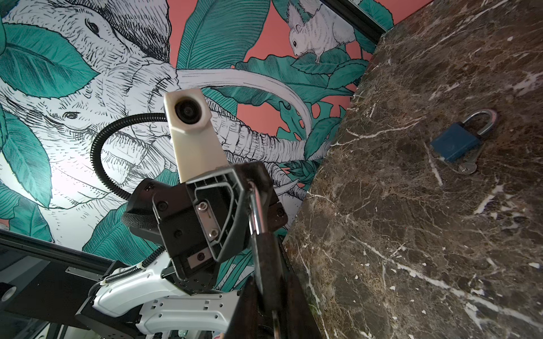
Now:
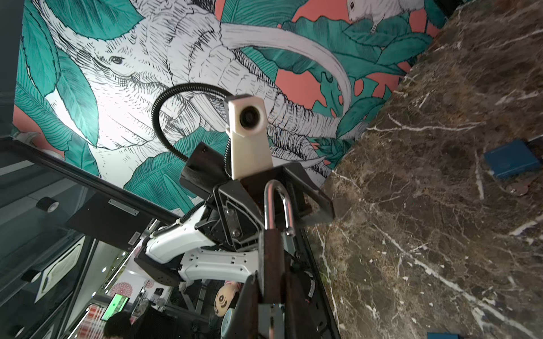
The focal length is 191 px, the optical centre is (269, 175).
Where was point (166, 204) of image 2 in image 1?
[133, 261]
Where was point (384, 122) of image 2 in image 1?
[344, 136]
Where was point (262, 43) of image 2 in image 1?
[218, 83]
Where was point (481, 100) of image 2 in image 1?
[417, 99]
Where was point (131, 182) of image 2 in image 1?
[92, 242]
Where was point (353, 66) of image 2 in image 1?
[307, 93]
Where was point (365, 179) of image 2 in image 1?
[336, 192]
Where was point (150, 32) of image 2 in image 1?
[106, 85]
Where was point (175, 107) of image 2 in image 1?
[136, 153]
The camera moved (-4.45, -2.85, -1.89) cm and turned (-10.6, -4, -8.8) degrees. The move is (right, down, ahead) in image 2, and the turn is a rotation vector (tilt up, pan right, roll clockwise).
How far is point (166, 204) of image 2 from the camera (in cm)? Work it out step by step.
Same point in image 1: (133, 261)
Lens distortion: small, but non-square pixels can throw off triangulation
Depth by eye ≈ 73.4 cm
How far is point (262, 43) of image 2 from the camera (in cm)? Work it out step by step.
Same point in image 1: (218, 83)
Lens distortion: small, but non-square pixels can throw off triangulation
Depth by eye ≈ 54.5 cm
